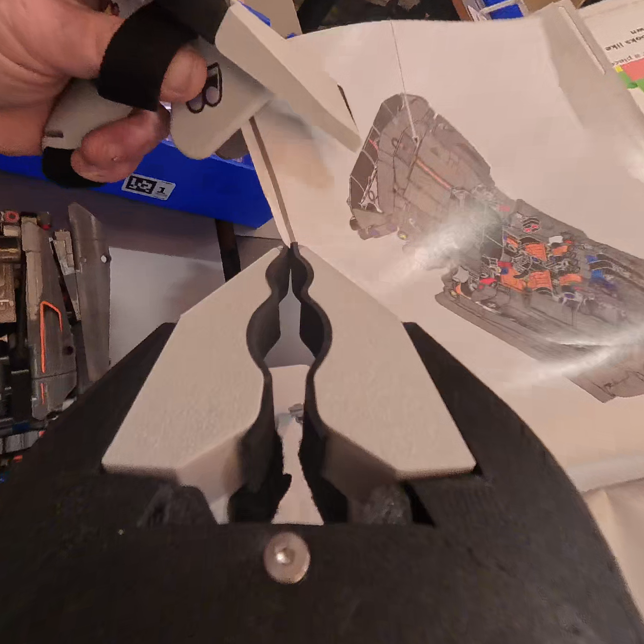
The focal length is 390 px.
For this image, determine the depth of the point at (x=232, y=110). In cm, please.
Close to 14.5 cm.
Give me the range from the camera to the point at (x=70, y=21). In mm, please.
120 mm from the camera.
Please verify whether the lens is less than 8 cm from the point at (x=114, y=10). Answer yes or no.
No
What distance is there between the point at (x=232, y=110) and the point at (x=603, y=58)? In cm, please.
The distance is about 22.6 cm.
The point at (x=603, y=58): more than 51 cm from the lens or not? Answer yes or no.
No
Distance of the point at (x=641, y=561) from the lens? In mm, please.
Close to 178 mm.
